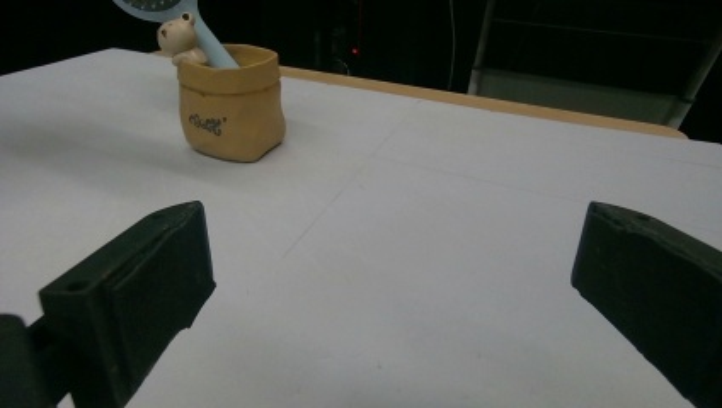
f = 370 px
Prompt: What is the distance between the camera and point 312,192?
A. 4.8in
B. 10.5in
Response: B

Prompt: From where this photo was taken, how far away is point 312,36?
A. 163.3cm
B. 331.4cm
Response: A

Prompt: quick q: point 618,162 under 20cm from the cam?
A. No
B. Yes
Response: A

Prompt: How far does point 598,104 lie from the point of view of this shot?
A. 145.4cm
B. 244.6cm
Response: A

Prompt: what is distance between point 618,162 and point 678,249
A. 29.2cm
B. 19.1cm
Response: A

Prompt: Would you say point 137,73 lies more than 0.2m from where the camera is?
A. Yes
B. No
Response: A

